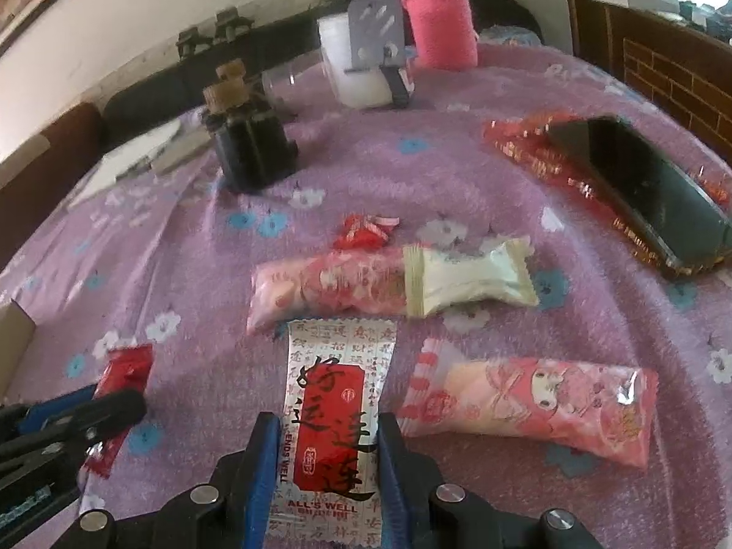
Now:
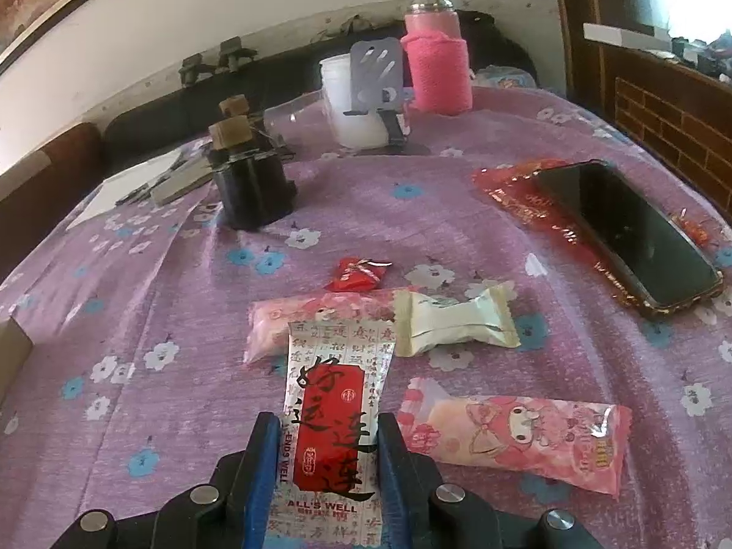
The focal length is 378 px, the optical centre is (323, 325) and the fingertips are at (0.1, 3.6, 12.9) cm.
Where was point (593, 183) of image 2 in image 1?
[607, 138]
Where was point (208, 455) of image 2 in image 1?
[210, 429]
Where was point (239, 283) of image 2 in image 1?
[241, 247]
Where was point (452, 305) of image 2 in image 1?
[465, 261]
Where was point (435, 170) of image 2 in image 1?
[442, 125]
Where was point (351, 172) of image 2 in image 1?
[354, 130]
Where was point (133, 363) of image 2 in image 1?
[135, 336]
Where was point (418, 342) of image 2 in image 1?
[430, 301]
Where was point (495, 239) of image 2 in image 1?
[508, 192]
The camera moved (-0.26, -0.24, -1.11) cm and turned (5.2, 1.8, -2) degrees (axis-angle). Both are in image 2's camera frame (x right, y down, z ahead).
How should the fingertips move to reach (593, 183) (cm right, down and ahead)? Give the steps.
In image 1: (607, 138)
Lens distortion: too large to triangulate
Depth ≈ 21.4 cm
Right of the camera ≈ 20.3 cm
Down from the camera ≈ -10.7 cm
Offset = (right, down, depth) - fingertips = (20.3, -10.7, 21.4) - (0.1, 3.6, 12.9) = (20.2, -14.3, 8.5) cm
If I closed now, would that point be between the fingertips? no
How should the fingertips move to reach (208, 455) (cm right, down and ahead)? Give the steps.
In image 1: (210, 429)
Lens distortion: too large to triangulate
Depth ≈ 16.1 cm
Right of the camera ≈ -5.3 cm
Down from the camera ≈ 6.0 cm
Offset = (right, down, depth) - fingertips = (-5.3, 6.0, 16.1) - (0.1, 3.6, 12.9) = (-5.4, 2.4, 3.2) cm
If I closed now, would that point be between the fingertips? no
